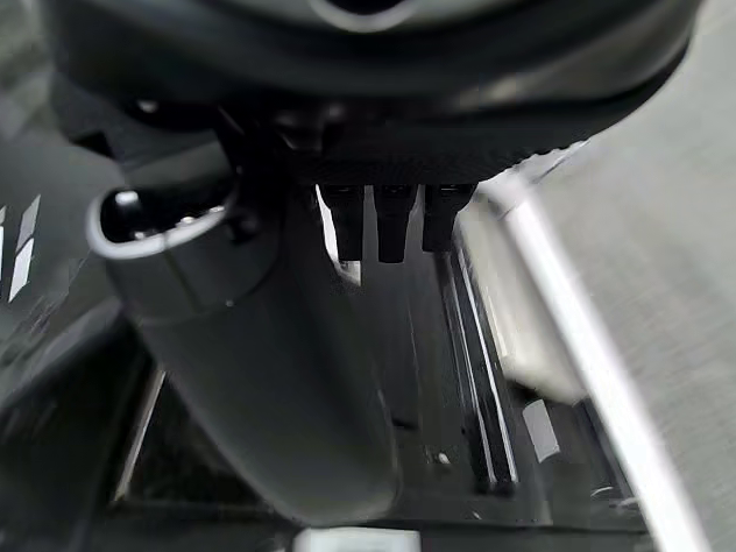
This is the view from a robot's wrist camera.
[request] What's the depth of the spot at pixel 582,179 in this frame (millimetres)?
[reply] Close to 654 millimetres.
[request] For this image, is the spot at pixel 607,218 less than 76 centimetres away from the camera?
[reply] yes
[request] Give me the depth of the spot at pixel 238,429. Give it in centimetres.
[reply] I'd estimate 6.5 centimetres.
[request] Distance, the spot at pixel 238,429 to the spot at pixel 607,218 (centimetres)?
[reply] I'd say 68.8 centimetres.
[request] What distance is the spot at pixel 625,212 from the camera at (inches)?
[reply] Depth: 22.3 inches.
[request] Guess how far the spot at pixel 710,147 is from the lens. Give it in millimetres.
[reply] The camera is 504 millimetres from the spot at pixel 710,147.
